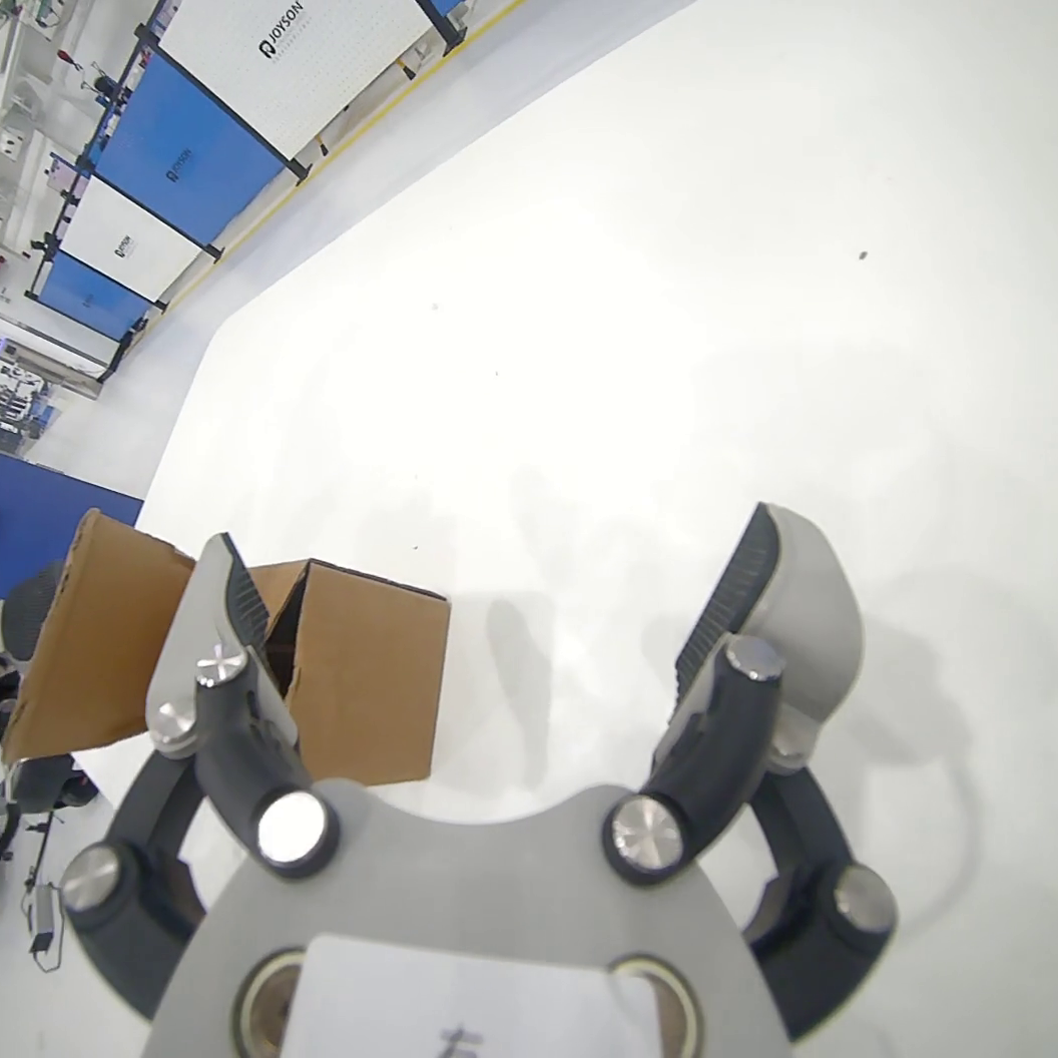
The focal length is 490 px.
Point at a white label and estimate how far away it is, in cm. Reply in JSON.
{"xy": [363, 997], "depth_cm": 4.3}
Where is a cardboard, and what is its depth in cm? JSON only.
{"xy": [354, 644], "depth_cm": 19.3}
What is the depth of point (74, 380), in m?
4.691
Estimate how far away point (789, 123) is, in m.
0.219
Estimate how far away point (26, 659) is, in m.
0.192
